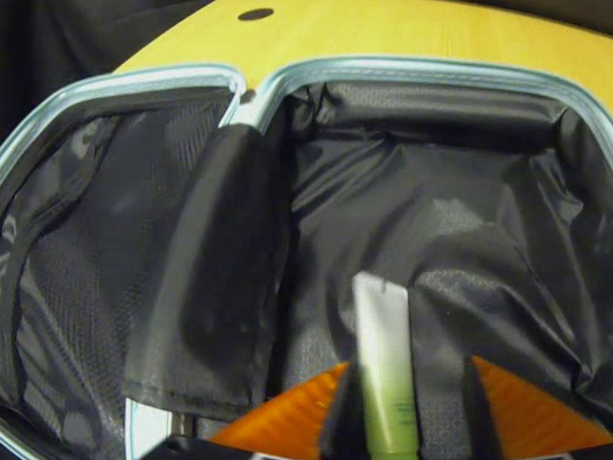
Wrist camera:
Please tell me the depth of the slim white-to-green squeeze tube at x=384, y=381 as seen from the camera. Give it in cm. Answer in a sentence.
Answer:
The depth at the slim white-to-green squeeze tube at x=384, y=381 is 15 cm.
distance camera the point at x=156, y=161
Give it in cm. Answer in a sentence.
Answer:
The estimated depth of the point at x=156, y=161 from the camera is 23 cm.
Taking depth into account, what's the distance between the point at x=408, y=349 and the point at x=433, y=137? Give it in cm. Answer in a sentence.
Answer:
The actual distance between the point at x=408, y=349 and the point at x=433, y=137 is close to 17 cm.
Compare the point at x=279, y=251 with the point at x=433, y=137: which one is closer to the camera? Answer in a sentence.
Answer:
Of the point at x=279, y=251 and the point at x=433, y=137, the lower depth value goes to the point at x=279, y=251.
Taking depth into account, what's the distance between the point at x=292, y=13 and the slim white-to-green squeeze tube at x=384, y=381? Give it in cm. Answer in a sentence.
Answer:
Between the point at x=292, y=13 and the slim white-to-green squeeze tube at x=384, y=381, the distance is 54 cm.
Tell me the distance from the viewpoint to the point at x=120, y=249. Give it in cm. Answer in a sentence.
Answer:
The distance between the lens and the point at x=120, y=249 is 19 cm.
Compare the point at x=292, y=13 with the point at x=408, y=349: which one is closer to the camera? Answer in a sentence.
Answer:
Of the point at x=292, y=13 and the point at x=408, y=349, the camera is closer to the point at x=408, y=349.
Where along the depth axis is the point at x=251, y=242, counting from the camera? Give it in cm. Answer in a sentence.
Answer:
The point at x=251, y=242 appears at a camera distance of 17 cm.
